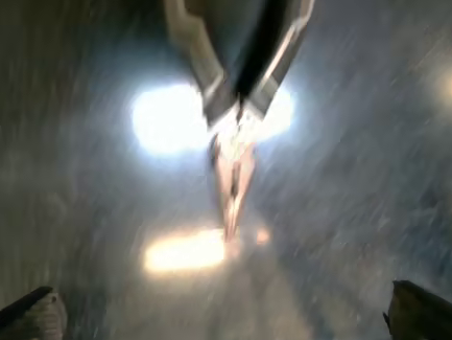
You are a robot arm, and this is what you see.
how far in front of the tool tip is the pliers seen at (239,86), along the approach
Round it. 9 centimeters
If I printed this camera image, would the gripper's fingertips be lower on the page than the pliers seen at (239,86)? yes
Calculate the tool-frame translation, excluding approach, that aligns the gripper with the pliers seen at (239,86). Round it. right: 0 centimeters, up: 4 centimeters
